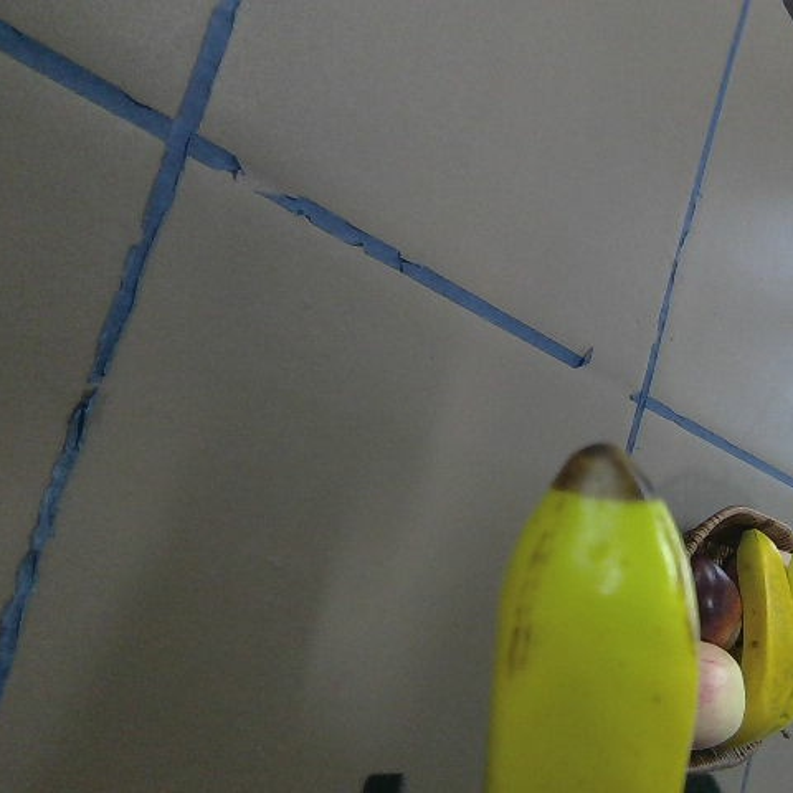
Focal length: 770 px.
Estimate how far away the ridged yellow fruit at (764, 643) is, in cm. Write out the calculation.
Actual size ≈ 16.1 cm
Edges: (760, 739), (770, 541)
Apparent size = sqrt((770 - 760)^2 + (739 - 541)^2) = 198 px
Depth = focal length * actual size / apparent size = 770 * 16.1 / 198 = 62.6 cm
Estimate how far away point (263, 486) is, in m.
0.360
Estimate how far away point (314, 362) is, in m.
0.373
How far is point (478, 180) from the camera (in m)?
0.441
